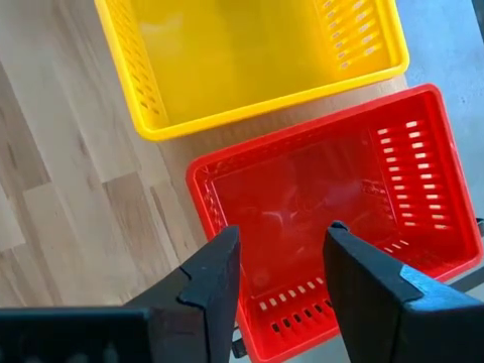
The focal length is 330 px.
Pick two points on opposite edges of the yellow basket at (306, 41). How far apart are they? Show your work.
Actual size ≈ 15.2 cm
Edges: (117, 70), (404, 70)
Size in the image = 404 − 117 = 287 px
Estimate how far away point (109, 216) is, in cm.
35.0
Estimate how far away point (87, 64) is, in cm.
34.5
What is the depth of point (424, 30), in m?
1.219
